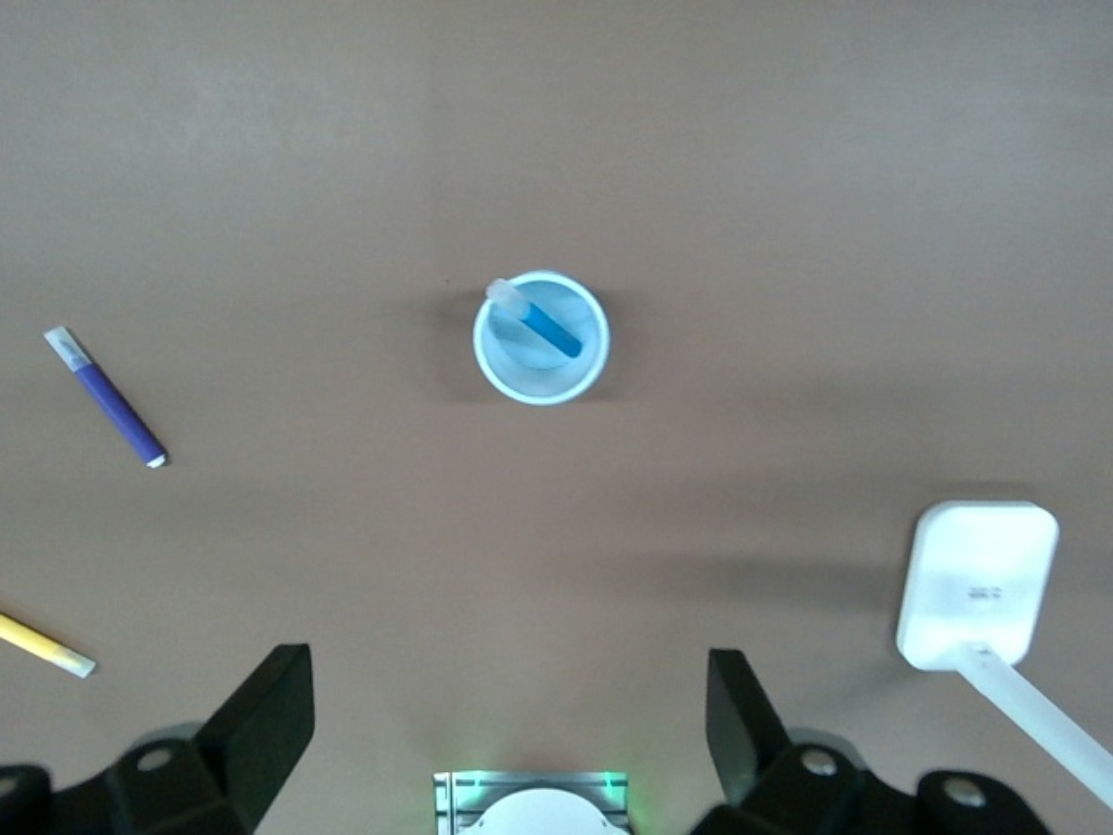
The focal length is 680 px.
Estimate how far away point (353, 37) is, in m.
0.483
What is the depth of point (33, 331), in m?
0.539
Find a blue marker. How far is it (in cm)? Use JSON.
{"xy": [94, 381], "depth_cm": 54.3}
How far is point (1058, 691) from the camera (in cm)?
65.9
